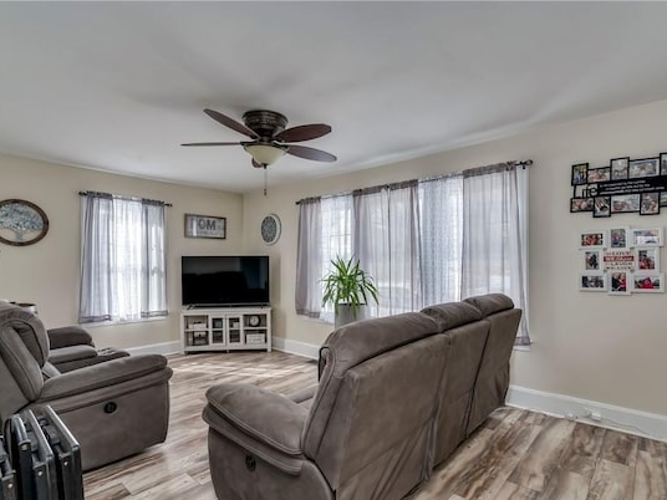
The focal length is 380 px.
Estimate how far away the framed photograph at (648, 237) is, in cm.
280.5
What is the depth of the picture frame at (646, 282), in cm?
281.4
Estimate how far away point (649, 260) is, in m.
2.81
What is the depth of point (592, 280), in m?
3.05
